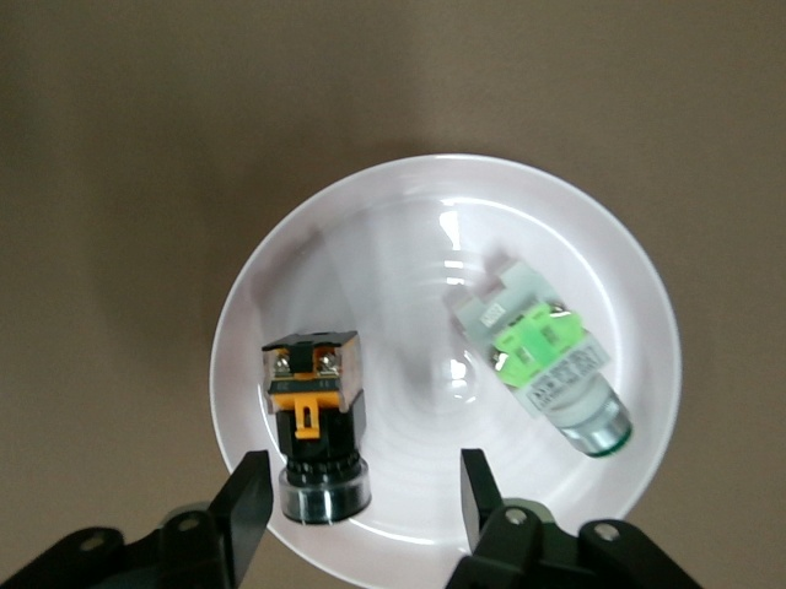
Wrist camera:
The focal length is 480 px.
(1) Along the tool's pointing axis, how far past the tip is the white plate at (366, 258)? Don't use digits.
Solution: Three centimetres
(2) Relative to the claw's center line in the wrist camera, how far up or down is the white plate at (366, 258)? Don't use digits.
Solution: Up seven centimetres
